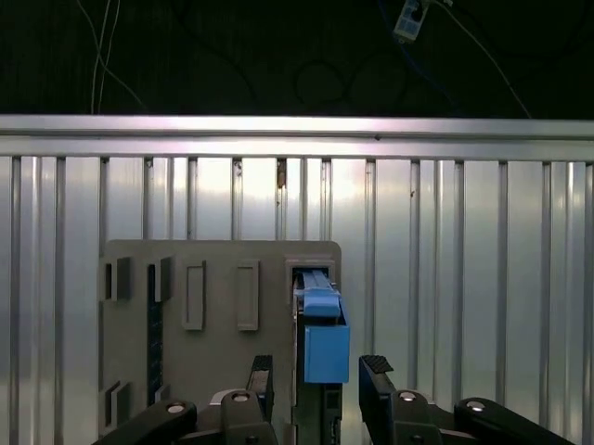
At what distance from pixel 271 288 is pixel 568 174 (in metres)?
0.287

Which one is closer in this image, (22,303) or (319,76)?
(22,303)

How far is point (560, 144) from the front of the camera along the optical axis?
32.9cm

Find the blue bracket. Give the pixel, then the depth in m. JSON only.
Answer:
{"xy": [327, 351], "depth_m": 0.170}

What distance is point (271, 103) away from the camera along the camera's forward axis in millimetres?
1154

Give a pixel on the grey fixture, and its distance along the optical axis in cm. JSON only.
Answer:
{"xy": [213, 278], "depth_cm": 31.9}

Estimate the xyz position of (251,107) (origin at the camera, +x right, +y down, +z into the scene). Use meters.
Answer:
(-0.134, -0.376, 1.154)

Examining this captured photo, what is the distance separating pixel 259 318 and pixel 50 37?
4.356ft

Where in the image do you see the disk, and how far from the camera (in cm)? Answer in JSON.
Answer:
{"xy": [320, 324], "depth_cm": 17.2}

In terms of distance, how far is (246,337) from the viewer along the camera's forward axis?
31.9 centimetres

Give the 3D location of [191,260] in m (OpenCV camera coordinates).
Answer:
(-0.088, 0.029, 0.314)

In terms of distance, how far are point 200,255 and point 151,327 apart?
0.231 ft

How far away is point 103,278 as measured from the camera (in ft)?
0.982

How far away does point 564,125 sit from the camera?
0.326 metres

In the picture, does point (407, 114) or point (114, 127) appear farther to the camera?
point (407, 114)

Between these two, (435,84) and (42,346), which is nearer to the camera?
(42,346)

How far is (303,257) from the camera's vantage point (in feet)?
1.036

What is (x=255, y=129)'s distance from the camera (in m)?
0.329

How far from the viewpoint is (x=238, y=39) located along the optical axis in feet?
3.779

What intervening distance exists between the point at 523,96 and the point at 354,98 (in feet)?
1.777
